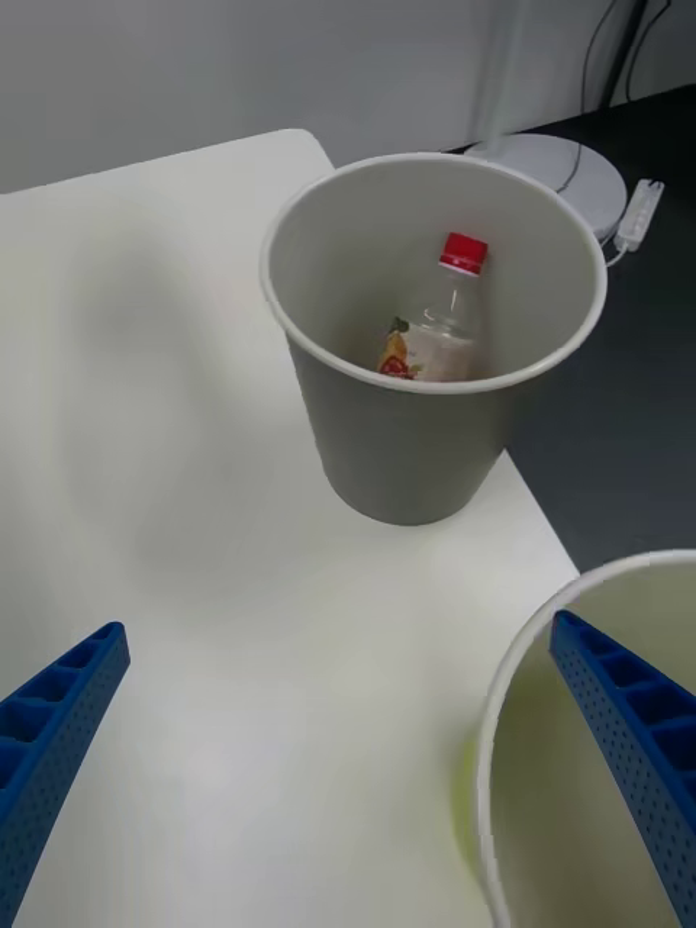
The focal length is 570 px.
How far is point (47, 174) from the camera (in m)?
1.541
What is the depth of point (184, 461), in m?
0.543
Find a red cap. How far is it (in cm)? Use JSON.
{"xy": [460, 253], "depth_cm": 41.6}
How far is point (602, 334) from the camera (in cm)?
158.6
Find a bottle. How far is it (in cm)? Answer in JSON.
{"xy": [442, 326], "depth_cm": 43.0}
